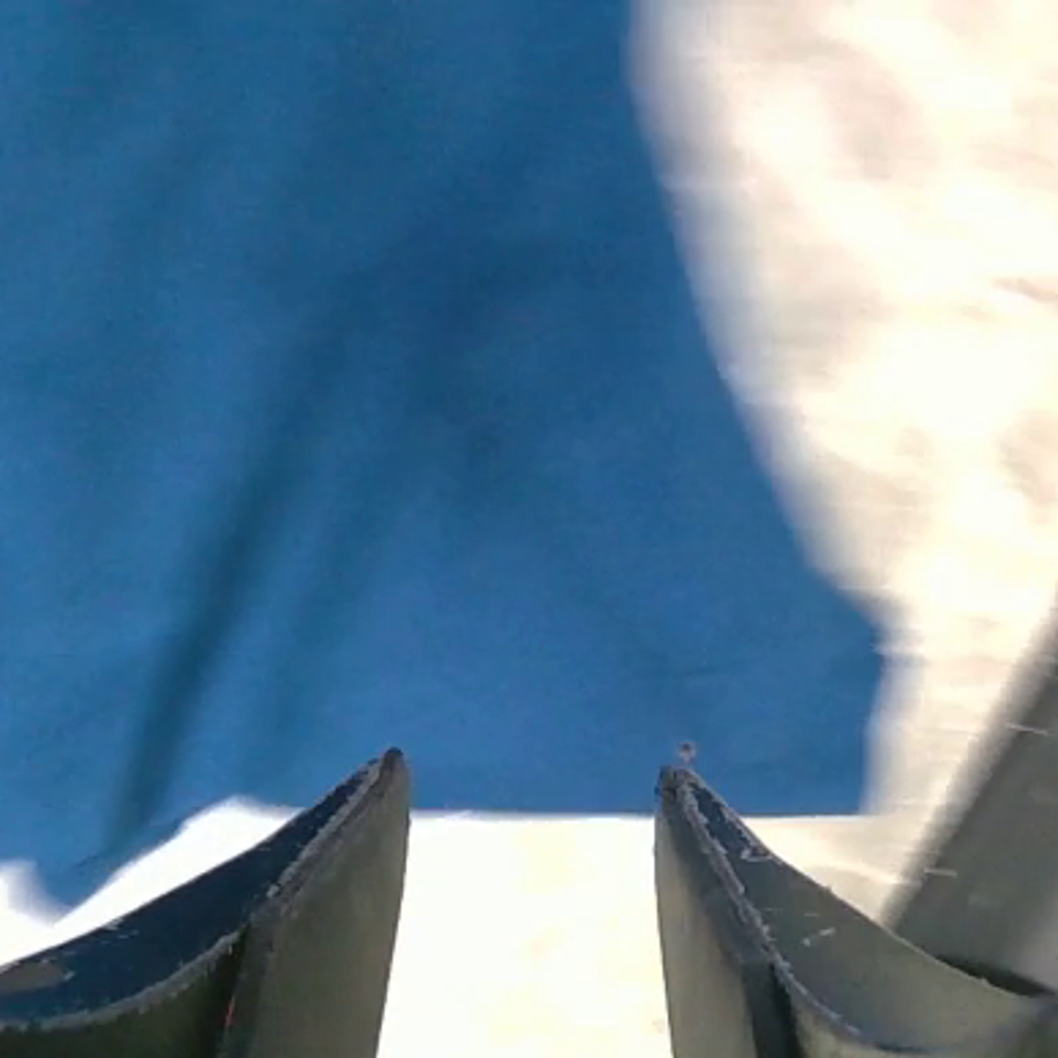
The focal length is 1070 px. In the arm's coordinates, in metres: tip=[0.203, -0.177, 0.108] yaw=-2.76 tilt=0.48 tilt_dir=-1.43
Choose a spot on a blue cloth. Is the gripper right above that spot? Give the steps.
Blue cloth: pixel (222, 410)
Spot straight below the gripper: (497, 560)
Offset right in the picture ≈ -0.056 m
Offset up in the picture ≈ 0.034 m
Picture right, in the arm's axes = (cos(yaw), sin(yaw)) = (cos(-2.76), sin(-2.76)) = (-0.928, -0.372)
Picture up, in the arm's axes = (-sin(yaw), cos(yaw)) = (0.372, -0.928)
Move = offset right × picture right + offset up × picture up = -0.056 × (-0.928, -0.372) + 0.034 × (0.372, -0.928) = (0.065, -0.011) m
Target = tip + move = (0.203, -0.177) + (0.065, -0.011) = (0.268, -0.188) m
Distance to move = √(0.065² + (-0.011)²) = 0.066 m
Lined up (within 0.02 m)? 0.066 ≥ 0.02, so no
